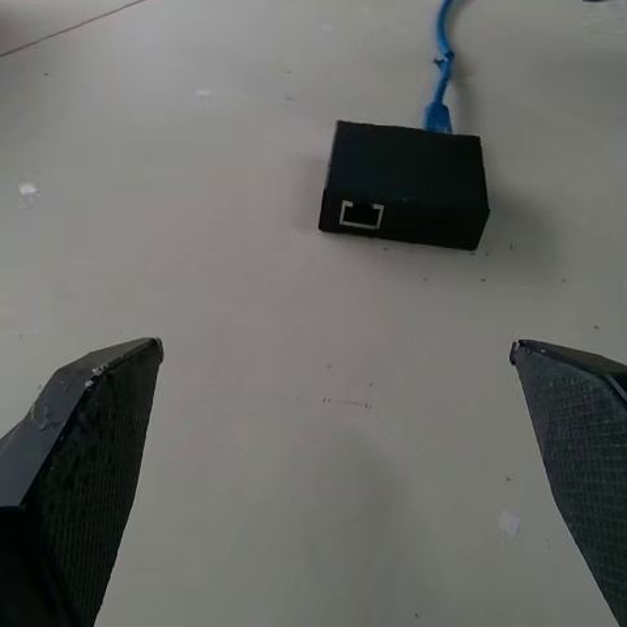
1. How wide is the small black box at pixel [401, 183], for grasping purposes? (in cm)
Close to 5.6 cm.
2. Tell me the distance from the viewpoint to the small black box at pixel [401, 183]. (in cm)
The camera is 18.3 cm from the small black box at pixel [401, 183].
